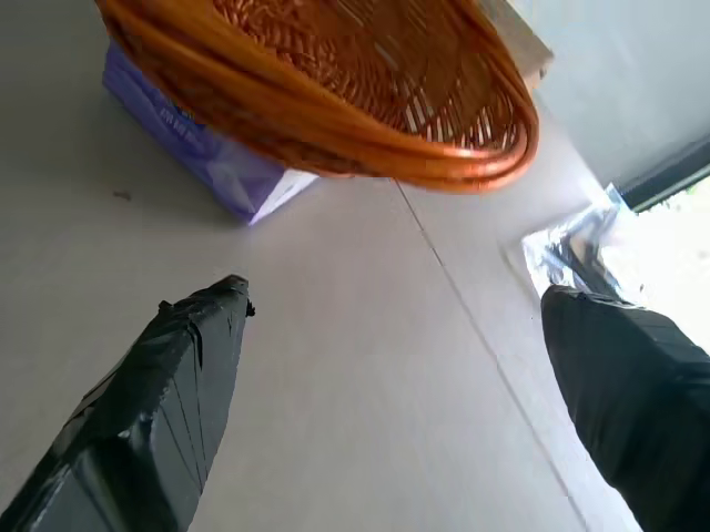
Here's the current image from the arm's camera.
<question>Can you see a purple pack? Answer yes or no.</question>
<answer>Yes.</answer>
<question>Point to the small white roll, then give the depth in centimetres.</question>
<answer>The camera can't see the small white roll from here.</answer>
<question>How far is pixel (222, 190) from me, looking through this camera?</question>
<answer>Estimated at 24 cm.</answer>
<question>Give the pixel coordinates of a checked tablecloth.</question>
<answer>I don't see a checked tablecloth.</answer>
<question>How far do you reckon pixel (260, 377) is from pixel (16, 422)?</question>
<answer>Estimated: 10 cm.</answer>
